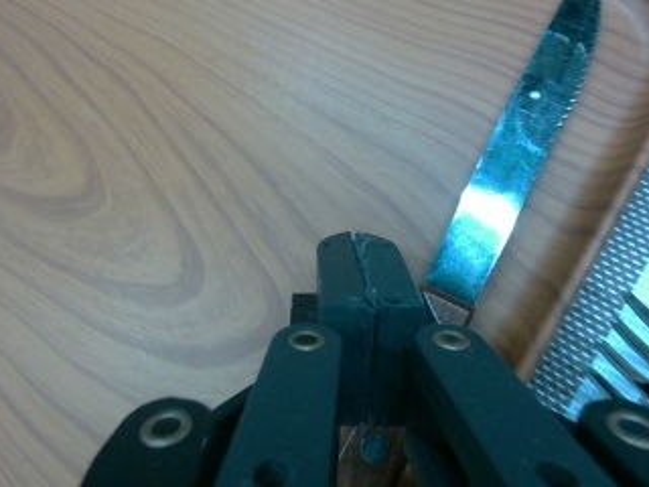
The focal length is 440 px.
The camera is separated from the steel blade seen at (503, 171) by 11.4cm.
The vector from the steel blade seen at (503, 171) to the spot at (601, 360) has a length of 5.0cm.
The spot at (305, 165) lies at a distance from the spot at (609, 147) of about 7.9cm.
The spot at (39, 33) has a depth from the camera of 16.5cm.
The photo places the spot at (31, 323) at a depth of 12.7cm.
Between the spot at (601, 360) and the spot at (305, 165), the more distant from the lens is the spot at (305, 165).
